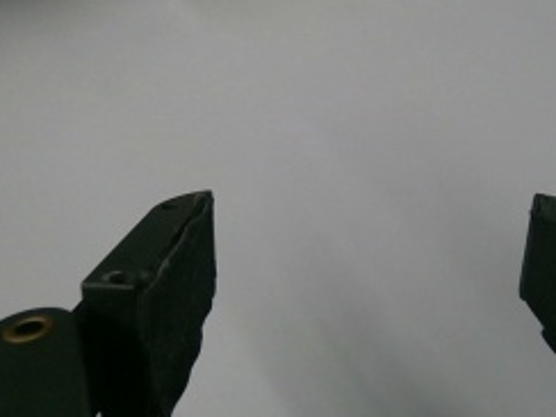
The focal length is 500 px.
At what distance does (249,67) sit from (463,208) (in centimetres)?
14.2

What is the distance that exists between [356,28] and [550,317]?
22.7 centimetres

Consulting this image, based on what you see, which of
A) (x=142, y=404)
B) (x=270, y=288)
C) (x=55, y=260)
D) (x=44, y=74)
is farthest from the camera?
(x=44, y=74)

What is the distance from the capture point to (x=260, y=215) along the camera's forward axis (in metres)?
0.215

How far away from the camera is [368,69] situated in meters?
0.256

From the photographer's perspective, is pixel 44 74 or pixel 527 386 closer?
pixel 527 386

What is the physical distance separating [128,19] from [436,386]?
28.2cm

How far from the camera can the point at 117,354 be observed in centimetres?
7.1

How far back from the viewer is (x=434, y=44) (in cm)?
25.8

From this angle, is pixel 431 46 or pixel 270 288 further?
pixel 431 46

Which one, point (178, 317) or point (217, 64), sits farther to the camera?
point (217, 64)

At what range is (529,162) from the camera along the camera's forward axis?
0.204 m

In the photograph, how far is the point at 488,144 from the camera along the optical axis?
21.4 cm

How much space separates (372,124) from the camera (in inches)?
9.17

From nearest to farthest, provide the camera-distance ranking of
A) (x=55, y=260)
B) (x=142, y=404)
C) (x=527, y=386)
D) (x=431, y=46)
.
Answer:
(x=142, y=404) → (x=527, y=386) → (x=55, y=260) → (x=431, y=46)

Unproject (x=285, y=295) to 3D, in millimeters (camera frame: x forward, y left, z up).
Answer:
(192, -4, -33)

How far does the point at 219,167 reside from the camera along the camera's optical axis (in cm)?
23.5

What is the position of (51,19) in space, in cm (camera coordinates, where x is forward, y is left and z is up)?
(33.7, 15.0, 12.6)

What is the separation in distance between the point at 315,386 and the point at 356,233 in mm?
62

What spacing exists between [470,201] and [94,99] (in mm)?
206

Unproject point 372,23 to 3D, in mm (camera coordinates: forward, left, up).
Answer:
(276, -55, 106)

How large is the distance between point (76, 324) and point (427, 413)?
0.126 metres

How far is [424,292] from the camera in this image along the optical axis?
0.594 feet
